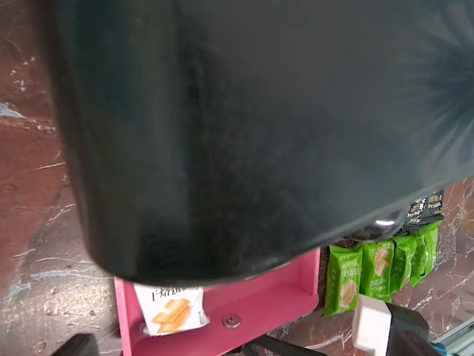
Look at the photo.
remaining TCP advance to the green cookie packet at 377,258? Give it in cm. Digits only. 22.0
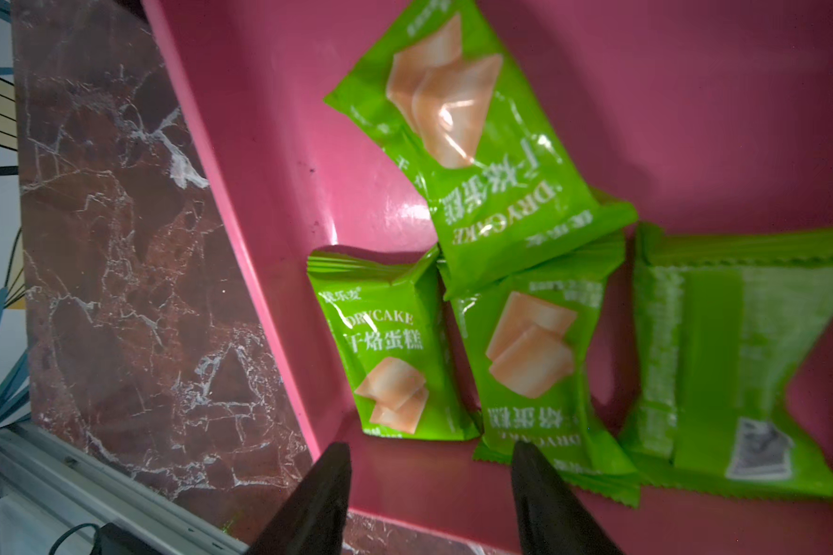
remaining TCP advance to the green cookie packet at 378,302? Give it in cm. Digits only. 3.1
